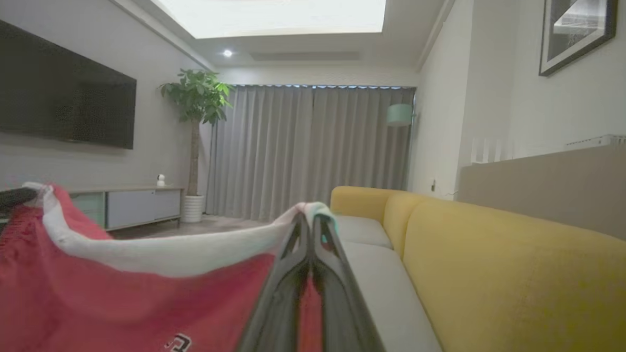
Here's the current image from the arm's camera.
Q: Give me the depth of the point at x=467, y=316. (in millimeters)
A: 569 mm.
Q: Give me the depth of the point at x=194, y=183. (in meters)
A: 3.538 m.
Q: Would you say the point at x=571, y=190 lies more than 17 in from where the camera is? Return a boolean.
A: True
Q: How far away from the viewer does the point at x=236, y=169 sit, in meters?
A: 4.077 m.
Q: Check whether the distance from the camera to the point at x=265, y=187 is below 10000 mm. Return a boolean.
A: True
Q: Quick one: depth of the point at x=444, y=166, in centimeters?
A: 201.0 cm.
